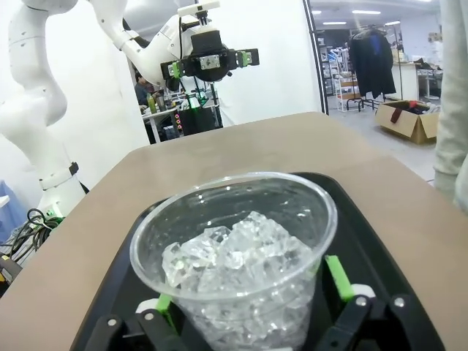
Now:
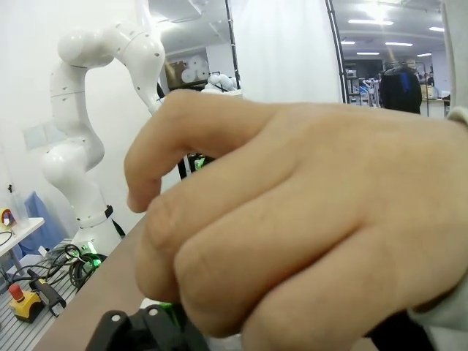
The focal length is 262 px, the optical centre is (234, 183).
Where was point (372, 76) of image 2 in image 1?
[340, 45]
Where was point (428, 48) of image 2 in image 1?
[397, 16]
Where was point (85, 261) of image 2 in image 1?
[51, 227]
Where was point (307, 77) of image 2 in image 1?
[276, 38]
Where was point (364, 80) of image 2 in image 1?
[332, 49]
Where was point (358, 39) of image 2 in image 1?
[324, 8]
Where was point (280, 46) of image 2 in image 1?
[247, 9]
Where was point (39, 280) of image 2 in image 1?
[3, 257]
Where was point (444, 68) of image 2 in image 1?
[414, 34]
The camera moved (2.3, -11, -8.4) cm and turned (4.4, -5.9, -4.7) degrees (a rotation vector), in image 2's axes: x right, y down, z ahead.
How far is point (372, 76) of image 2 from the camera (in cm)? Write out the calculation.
Same point in image 1: (340, 45)
Lens distortion: too large to triangulate
Depth by eye ≈ 466.9 cm
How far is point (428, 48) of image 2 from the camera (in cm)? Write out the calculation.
Same point in image 1: (397, 16)
Lens distortion: too large to triangulate
Depth by eye ≈ 411.9 cm
